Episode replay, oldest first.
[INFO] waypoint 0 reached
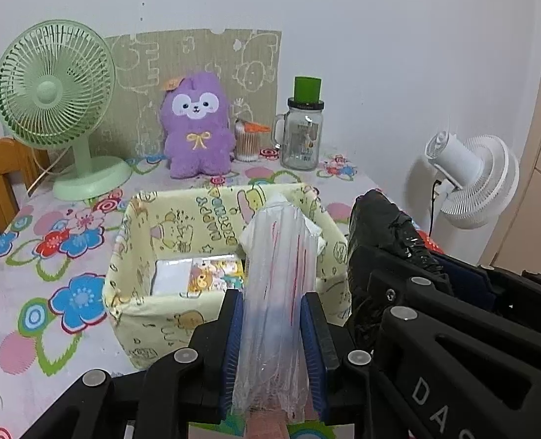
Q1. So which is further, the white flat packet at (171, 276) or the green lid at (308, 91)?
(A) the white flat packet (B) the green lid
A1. B

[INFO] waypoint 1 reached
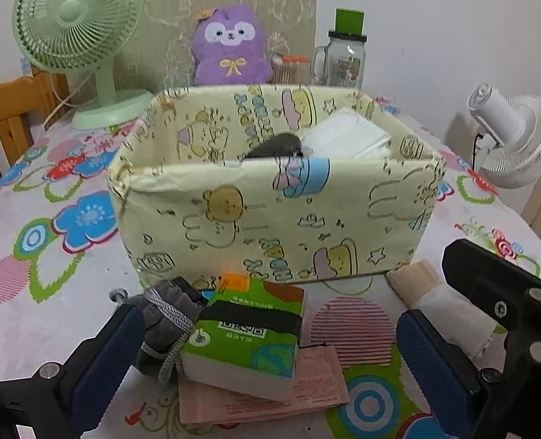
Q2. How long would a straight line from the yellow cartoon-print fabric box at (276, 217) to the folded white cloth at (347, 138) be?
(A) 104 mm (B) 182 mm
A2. A

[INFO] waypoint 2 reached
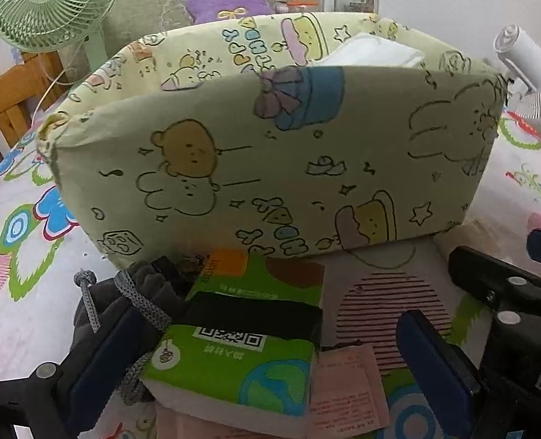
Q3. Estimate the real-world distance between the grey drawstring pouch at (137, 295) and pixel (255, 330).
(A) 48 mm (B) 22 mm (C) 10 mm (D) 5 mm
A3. A

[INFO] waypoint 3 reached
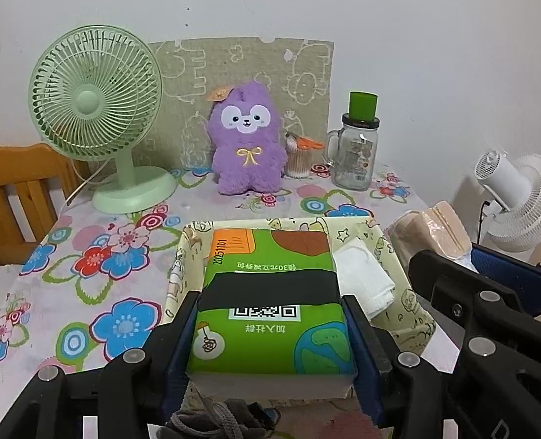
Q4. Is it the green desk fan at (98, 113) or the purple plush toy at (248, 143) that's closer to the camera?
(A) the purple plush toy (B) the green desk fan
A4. B

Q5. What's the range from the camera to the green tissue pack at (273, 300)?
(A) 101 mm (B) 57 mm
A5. A

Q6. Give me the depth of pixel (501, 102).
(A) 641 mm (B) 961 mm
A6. A

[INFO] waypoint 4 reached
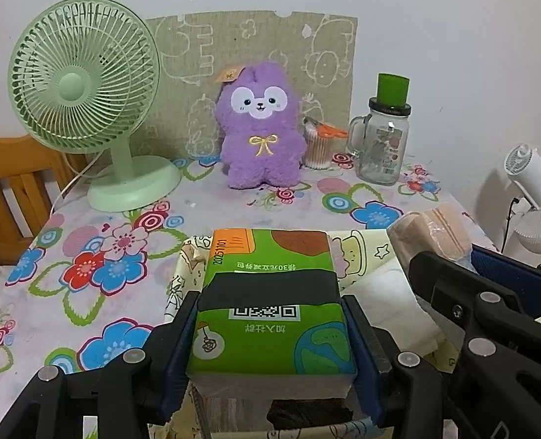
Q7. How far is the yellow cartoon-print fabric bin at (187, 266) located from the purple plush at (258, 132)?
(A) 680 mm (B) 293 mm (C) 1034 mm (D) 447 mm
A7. B

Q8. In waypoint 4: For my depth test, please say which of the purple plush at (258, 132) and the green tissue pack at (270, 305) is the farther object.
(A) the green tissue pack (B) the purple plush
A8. B

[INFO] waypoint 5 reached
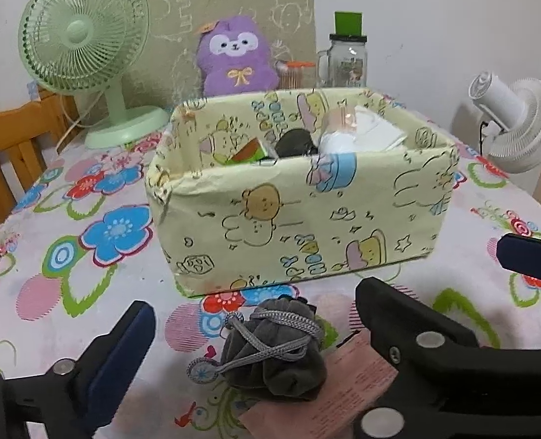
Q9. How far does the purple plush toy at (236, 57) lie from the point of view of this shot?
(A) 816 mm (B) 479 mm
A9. B

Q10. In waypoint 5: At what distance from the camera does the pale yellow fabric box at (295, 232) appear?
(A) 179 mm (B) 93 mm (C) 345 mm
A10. A

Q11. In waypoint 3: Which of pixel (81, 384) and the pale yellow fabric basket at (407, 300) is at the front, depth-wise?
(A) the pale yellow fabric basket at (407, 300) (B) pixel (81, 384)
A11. B

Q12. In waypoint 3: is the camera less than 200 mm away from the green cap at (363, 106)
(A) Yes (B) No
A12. B

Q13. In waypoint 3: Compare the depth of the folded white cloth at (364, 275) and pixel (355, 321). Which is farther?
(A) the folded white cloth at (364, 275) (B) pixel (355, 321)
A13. A

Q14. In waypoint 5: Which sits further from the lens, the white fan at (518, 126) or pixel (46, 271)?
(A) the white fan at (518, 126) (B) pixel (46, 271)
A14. A

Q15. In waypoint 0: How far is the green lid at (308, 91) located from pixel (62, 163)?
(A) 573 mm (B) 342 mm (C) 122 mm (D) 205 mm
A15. A

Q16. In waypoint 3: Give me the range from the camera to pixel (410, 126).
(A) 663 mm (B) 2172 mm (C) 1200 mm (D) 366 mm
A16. A

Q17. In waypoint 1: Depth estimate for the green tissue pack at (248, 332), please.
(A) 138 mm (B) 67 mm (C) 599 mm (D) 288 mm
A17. A

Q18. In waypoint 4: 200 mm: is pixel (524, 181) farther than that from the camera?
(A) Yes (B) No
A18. A

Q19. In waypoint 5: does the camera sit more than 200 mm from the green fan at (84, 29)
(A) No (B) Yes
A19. B

